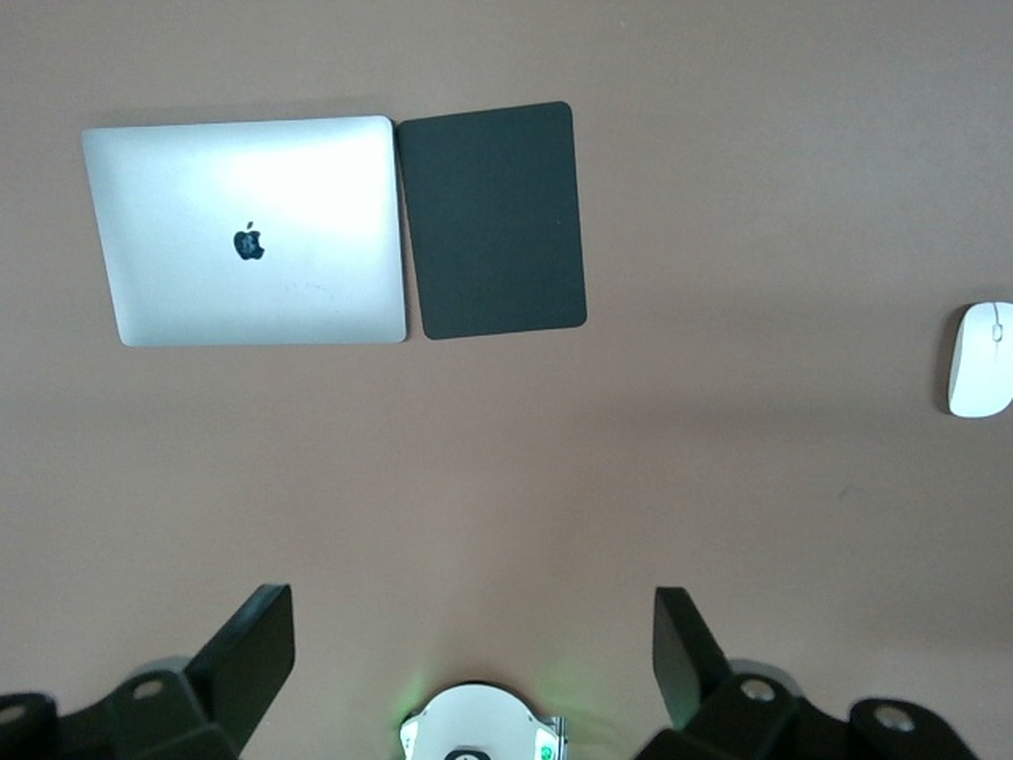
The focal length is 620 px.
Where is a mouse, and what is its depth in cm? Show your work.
Location: (982, 360)
Endpoints: (979, 303), (979, 417)
Size in pixels = 417 - 303 = 114 px
Physical size ≈ 11.2 cm
Distance from the camera = focal length × physical size / size in pixels = 620 × 11.2 / 114 = 60.9 cm
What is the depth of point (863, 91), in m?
0.541
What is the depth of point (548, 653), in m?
0.708
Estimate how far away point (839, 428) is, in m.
0.620
